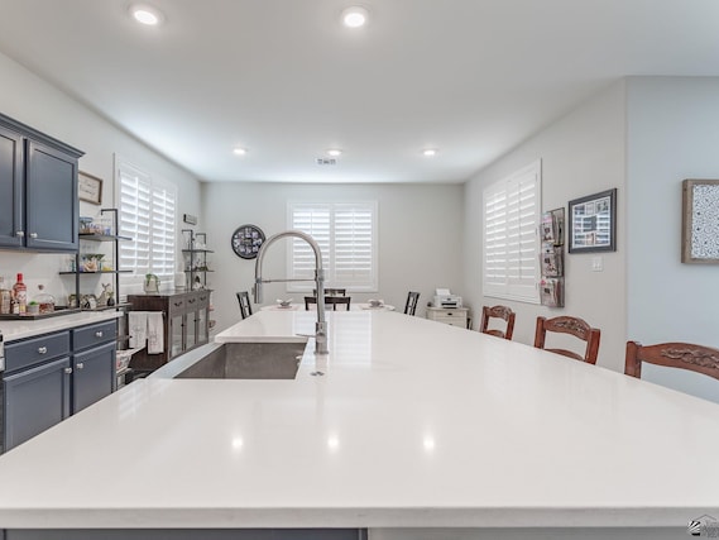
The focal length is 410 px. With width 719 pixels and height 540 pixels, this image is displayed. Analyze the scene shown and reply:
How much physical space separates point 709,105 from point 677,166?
51 cm

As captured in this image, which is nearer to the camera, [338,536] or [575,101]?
[338,536]

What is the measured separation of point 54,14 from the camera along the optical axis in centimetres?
224

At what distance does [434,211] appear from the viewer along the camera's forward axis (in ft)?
22.5

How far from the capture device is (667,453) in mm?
727

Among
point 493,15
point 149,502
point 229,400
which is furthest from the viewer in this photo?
point 493,15

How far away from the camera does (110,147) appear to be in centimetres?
388

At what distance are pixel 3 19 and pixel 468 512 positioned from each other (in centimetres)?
329

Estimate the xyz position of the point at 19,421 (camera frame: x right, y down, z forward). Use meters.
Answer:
(-1.71, 0.76, 2.01)

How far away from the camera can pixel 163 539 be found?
58 cm

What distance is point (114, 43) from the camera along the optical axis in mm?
2523

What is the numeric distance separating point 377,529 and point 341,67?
9.63 ft

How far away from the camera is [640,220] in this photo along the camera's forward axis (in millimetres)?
3101

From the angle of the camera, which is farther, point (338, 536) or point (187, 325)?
point (187, 325)

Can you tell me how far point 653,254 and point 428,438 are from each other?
123 inches

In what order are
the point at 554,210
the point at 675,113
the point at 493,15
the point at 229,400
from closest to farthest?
the point at 229,400 < the point at 493,15 < the point at 675,113 < the point at 554,210

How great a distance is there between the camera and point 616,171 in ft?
10.6

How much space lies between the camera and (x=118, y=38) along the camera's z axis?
247cm

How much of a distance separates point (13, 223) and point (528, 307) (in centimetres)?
455

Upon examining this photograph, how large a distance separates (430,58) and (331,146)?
2.05m

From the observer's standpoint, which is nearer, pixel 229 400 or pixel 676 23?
pixel 229 400

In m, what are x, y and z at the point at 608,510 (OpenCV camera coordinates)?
(0.33, 0.32, 0.56)

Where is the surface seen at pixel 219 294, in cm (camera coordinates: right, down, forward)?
(-224, 38, 649)
